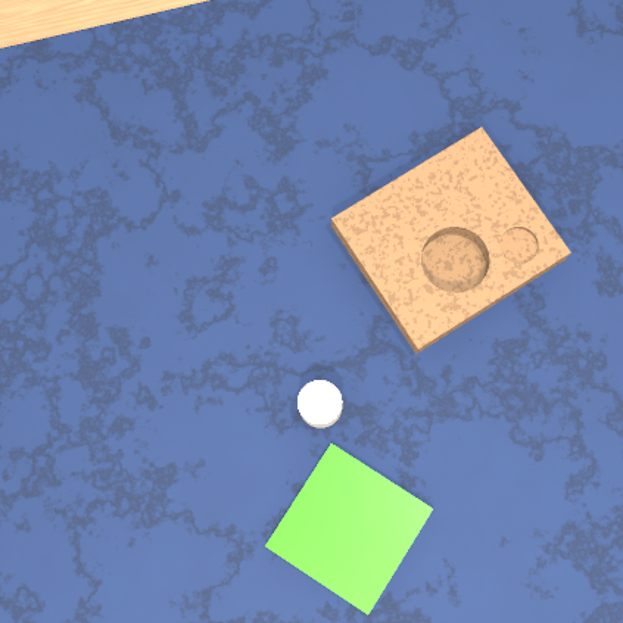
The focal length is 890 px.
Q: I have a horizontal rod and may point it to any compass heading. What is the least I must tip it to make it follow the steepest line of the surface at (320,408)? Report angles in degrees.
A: 0
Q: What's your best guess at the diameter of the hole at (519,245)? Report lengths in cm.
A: 3
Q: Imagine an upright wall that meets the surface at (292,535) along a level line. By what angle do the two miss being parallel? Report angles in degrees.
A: 90
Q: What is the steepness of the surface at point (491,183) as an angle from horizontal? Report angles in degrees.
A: 0
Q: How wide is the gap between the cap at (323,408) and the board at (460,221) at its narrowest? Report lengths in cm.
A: 6
